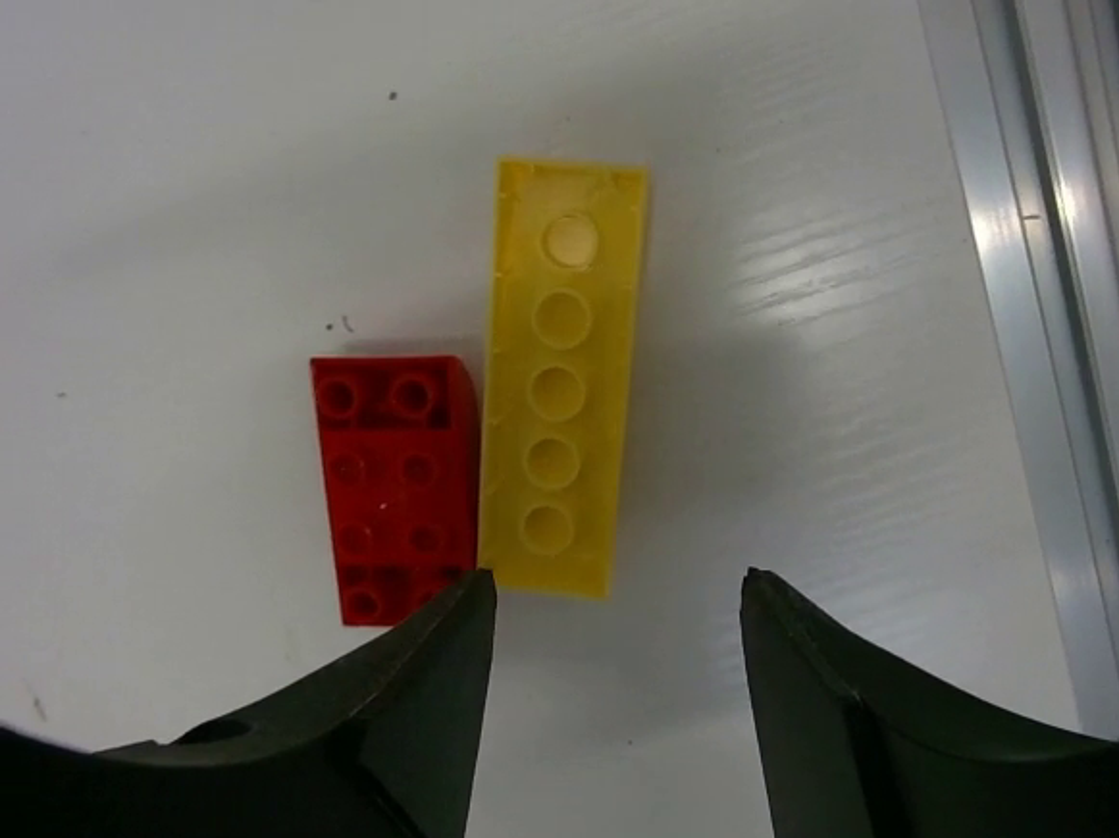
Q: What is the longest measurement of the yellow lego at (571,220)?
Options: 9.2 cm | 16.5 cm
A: 9.2 cm
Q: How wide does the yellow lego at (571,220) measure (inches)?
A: 1.2 in
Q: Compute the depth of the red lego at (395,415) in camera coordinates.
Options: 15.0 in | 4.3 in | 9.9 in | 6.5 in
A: 6.5 in
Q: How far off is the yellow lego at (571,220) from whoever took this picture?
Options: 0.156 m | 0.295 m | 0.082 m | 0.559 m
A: 0.156 m
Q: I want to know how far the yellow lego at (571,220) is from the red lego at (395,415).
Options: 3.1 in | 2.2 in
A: 2.2 in
